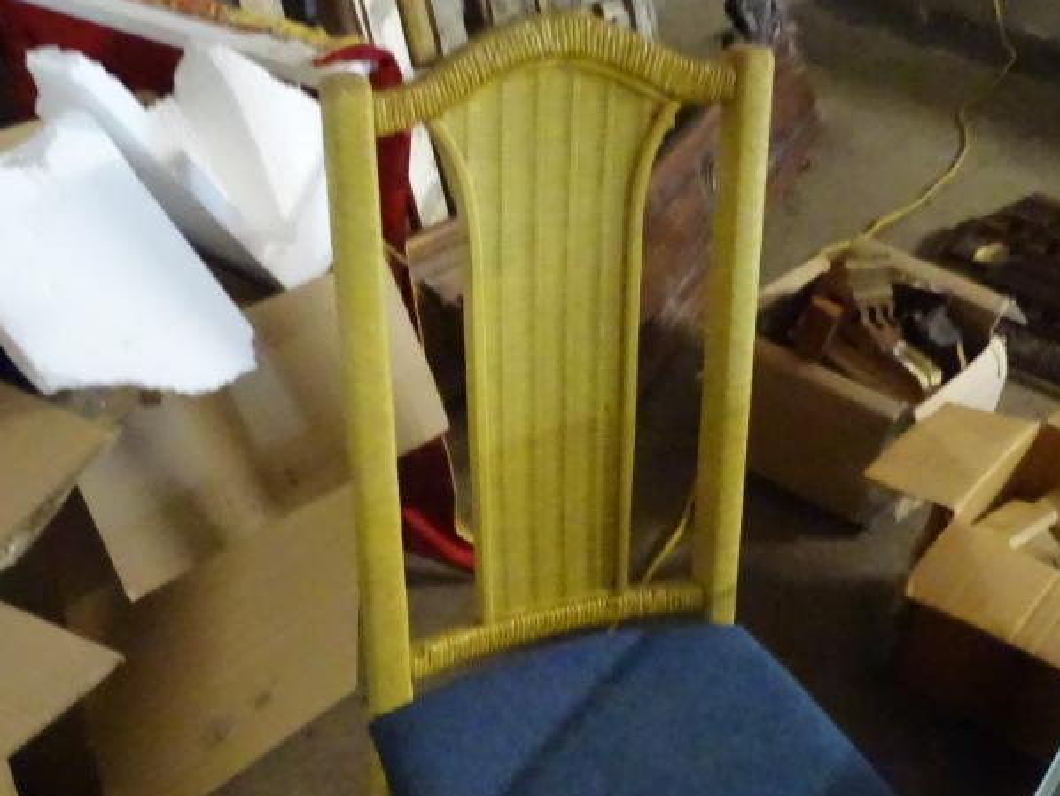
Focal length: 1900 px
(1) What's the distance to the woven wicker detail at [553, 48] from the camera position?
a. 1.63 m
b. 0.79 m
Solution: a. 1.63 m
(2) How much distance separates the camera from the chair backrest at [550, 325]?
a. 3.55 m
b. 1.75 m
c. 0.86 m
Solution: b. 1.75 m
(3) The broken foam piece at [80, 270] — depth?
a. 1.78 m
b. 3.71 m
Solution: a. 1.78 m
(4) What is the distance between the camera and pixel [559, 523]?
a. 1.85 m
b. 2.73 m
c. 0.85 m
d. 1.25 m
Solution: a. 1.85 m
(5) What's the camera depth reading for pixel [612, 201]?
a. 0.83 m
b. 2.49 m
c. 1.19 m
d. 1.72 m
Solution: d. 1.72 m
(6) From where this photo was taken, how far away is pixel [509, 171]?
a. 0.93 m
b. 1.67 m
Solution: b. 1.67 m
